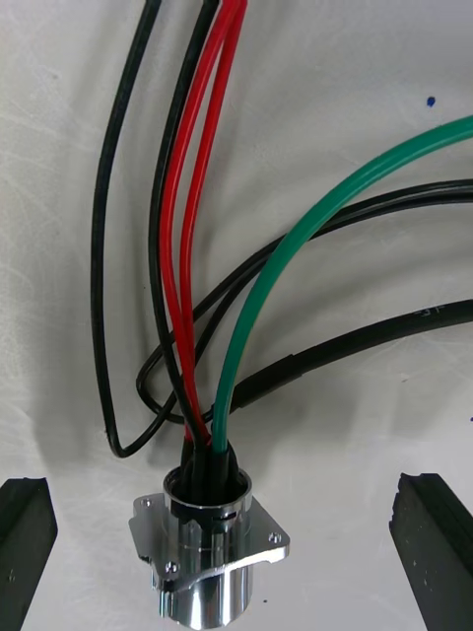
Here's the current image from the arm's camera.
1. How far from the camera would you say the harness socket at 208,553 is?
81 millimetres.
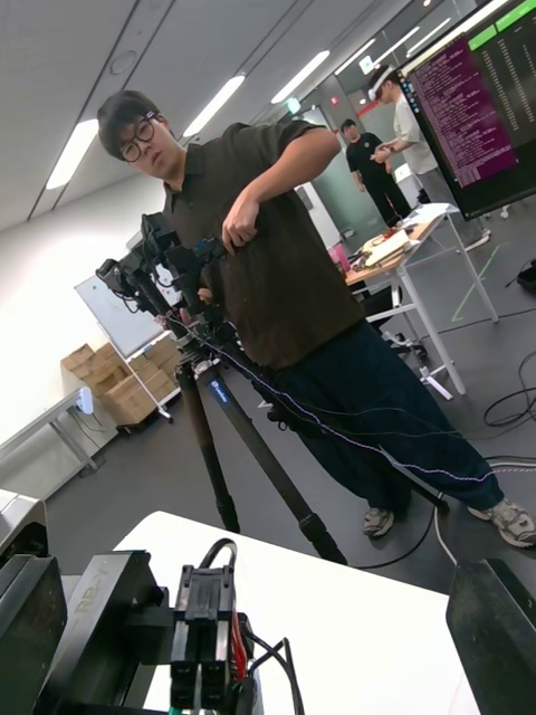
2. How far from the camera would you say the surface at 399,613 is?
509 millimetres.
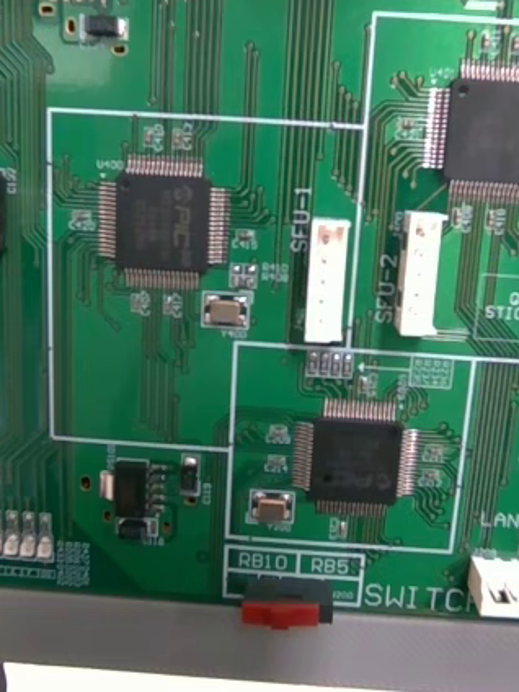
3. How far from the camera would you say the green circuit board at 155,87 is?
64 millimetres.
